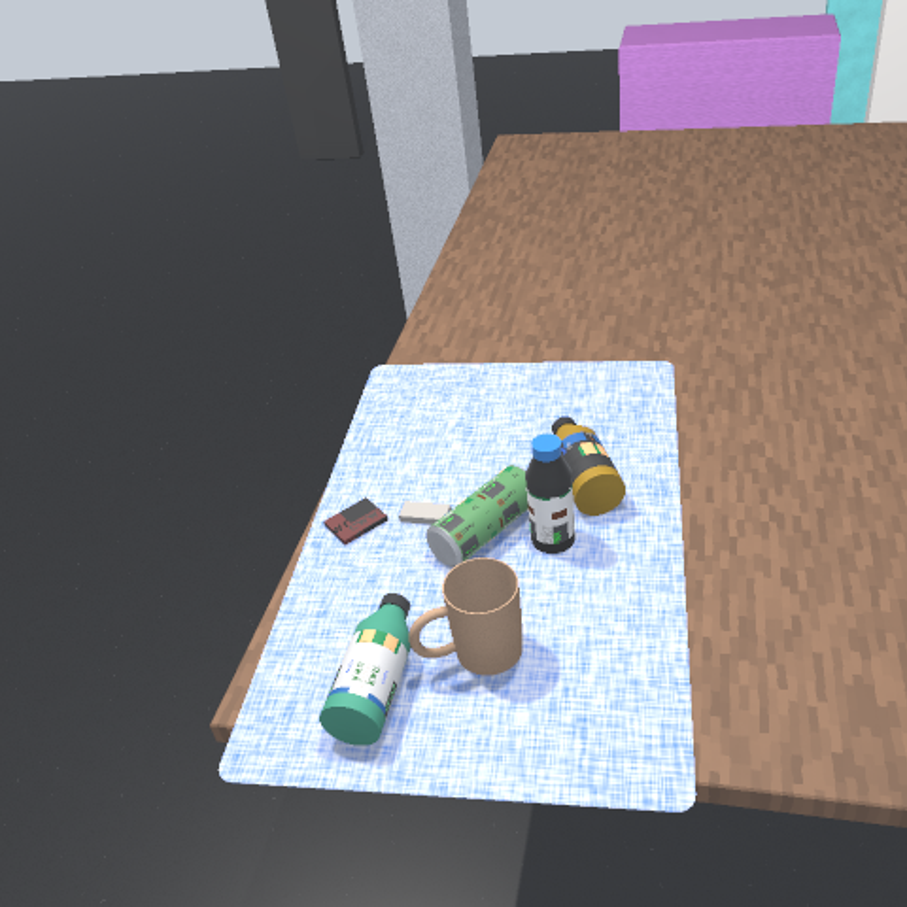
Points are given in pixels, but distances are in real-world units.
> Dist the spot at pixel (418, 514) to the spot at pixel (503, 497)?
11 centimeters
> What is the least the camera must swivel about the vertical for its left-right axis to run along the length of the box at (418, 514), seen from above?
14 deg
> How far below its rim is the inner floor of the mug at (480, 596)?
9 centimeters
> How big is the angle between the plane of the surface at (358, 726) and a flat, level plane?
90 deg
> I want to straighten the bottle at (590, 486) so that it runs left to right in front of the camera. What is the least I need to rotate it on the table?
77 deg
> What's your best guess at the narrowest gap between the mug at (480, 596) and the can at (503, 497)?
7 centimeters
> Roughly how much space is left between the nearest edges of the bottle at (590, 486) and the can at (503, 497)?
3 centimeters
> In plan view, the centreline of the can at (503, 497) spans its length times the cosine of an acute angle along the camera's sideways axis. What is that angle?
46 deg
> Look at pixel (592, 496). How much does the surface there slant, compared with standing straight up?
0 deg
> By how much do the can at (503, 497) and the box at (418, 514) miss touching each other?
2 centimeters
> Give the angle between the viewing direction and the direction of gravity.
52 deg
